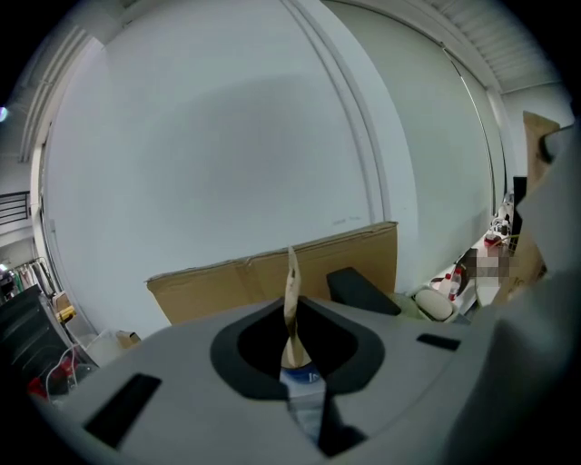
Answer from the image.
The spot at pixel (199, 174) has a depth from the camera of 22.8cm.
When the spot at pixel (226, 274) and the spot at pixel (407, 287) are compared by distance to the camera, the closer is the spot at pixel (226, 274).
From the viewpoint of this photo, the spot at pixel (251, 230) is 26.0cm away.
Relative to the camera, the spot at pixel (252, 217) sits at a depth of 25.5cm.
